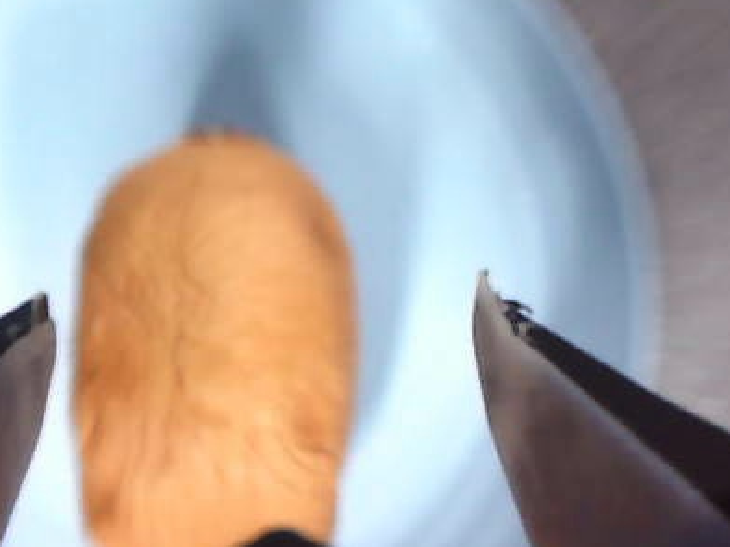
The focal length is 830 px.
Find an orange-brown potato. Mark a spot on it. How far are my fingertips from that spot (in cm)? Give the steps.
Where the fingertips would meet: at (267, 316), depth ~ 13.4 cm
Orange-brown potato: at (219, 319), depth ~ 13.4 cm
Forward = object depth - fingertip depth = 13.4 - 13.4 = 0.0 cm
Right of the fingertips ~ -0.8 cm
Down from the fingertips ~ 0.1 cm
Straight-line distance = sqrt(forward**2 + right**2 + down**2) = sqrt(0.0**2 + (-0.8)**2 + 0.1**2) = 0.8 cm
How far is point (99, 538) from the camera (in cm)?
14.7
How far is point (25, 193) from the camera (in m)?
0.187
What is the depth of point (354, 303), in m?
0.143
